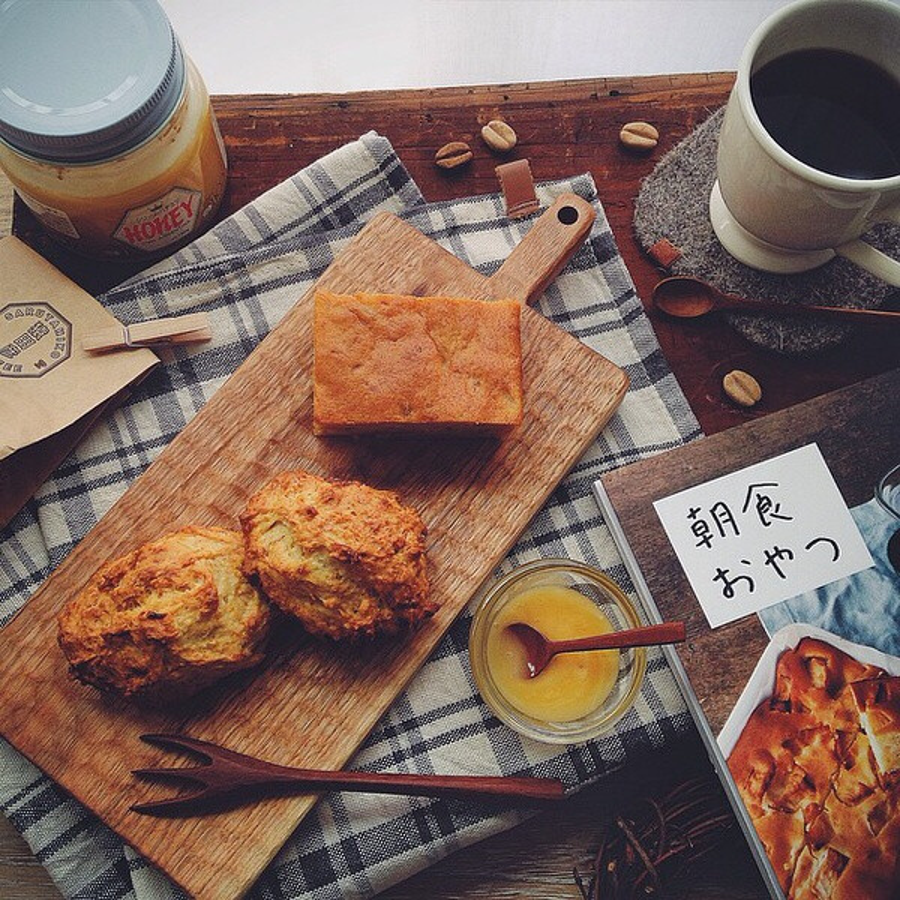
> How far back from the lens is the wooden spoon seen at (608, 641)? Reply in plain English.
535 millimetres, roughly.
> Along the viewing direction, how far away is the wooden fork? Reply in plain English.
About 535 millimetres.
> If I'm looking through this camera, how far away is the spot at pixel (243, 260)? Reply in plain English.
Estimated at 593 millimetres.
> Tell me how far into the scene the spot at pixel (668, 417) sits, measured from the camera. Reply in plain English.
It's 596 millimetres away.
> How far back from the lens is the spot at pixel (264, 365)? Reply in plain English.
576 millimetres, roughly.
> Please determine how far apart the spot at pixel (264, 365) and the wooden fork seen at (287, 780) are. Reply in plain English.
Just about 154 millimetres.
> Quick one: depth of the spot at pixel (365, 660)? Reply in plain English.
The depth is 553 millimetres.
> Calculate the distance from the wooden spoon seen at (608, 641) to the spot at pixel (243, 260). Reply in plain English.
The distance is about 204 millimetres.
